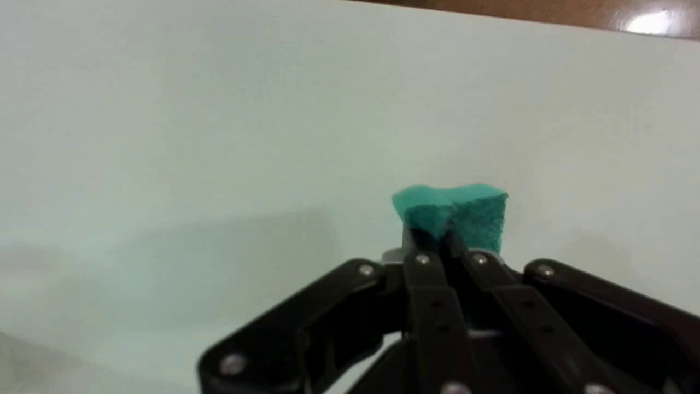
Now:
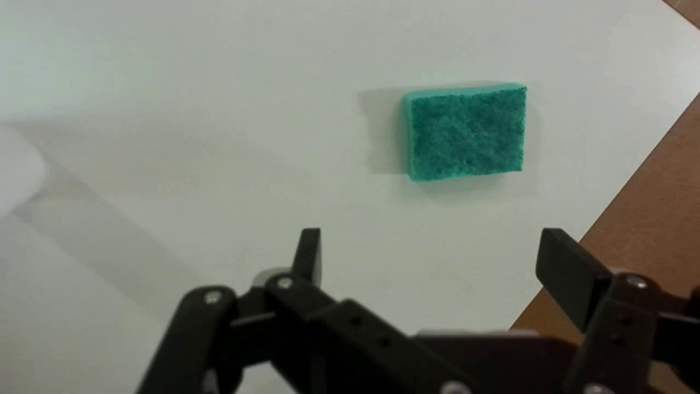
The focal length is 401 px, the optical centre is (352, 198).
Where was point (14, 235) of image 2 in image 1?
out of view
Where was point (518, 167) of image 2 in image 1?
out of view
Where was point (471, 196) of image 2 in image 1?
out of view
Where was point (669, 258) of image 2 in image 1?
out of view
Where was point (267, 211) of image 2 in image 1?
out of view
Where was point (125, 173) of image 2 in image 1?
out of view
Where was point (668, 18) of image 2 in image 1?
out of view
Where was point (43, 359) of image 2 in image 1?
out of view
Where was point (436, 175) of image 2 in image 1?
out of view
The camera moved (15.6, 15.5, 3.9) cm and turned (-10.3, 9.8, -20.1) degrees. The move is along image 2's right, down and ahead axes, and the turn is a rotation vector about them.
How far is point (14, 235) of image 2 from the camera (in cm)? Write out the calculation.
In image 1: out of view, so can't triangulate
Depth ~ 28.6 cm
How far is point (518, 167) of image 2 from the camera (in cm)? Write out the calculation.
In image 1: out of view, so can't triangulate
Depth ~ 28.9 cm
